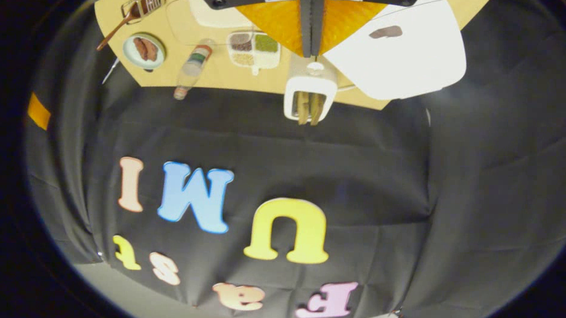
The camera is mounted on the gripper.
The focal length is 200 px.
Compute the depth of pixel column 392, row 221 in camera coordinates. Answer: 74.4 centimetres
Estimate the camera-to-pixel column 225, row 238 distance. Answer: 76.4 centimetres
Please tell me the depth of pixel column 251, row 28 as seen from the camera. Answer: 41.9 centimetres
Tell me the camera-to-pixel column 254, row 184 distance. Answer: 82.0 centimetres
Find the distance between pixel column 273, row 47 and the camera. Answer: 50.7 centimetres
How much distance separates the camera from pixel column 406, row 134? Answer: 81.5 centimetres
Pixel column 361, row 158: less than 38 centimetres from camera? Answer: No
